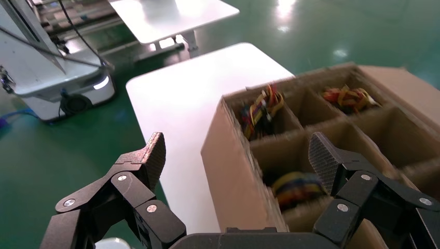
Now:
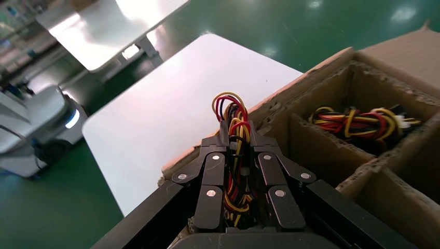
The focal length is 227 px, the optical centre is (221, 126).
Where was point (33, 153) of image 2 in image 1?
[59, 101]
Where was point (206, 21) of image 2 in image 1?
[241, 37]
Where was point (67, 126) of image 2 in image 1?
[94, 87]
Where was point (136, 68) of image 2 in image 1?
[166, 57]
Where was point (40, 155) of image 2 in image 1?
[63, 105]
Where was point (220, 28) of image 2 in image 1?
hidden
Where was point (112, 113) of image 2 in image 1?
[153, 79]
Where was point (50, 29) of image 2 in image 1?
[111, 2]
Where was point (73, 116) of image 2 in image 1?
[103, 80]
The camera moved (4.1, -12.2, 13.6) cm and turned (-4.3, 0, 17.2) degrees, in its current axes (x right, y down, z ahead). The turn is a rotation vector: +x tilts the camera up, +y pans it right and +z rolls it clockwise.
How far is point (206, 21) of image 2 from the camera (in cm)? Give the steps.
In image 1: (241, 37)
Lens distortion: small
With the camera's turn undone = (241, 37) rotated by (4.3, 0, -17.2) degrees = (211, 15)
Parallax in y = 15 - 21 = -6 px, too small to triangulate
Depth by eye ≈ 231.0 cm
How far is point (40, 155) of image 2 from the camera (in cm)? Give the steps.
In image 1: (63, 105)
Lens distortion: small
With the camera's turn undone = (63, 105) rotated by (4.3, 0, -17.2) degrees = (61, 136)
Parallax in x = 61 - 40 = 21 px
Pixels from centre = 61 - 221 = -160 px
Depth = (focal length * move right - pixels from centre * move ahead) / parallax = (227 * 4.1 - (-160) * 13.6) / 21 = (930.7 - (-2176)) / 21 = 3106.7 / 21 = 147.9 cm
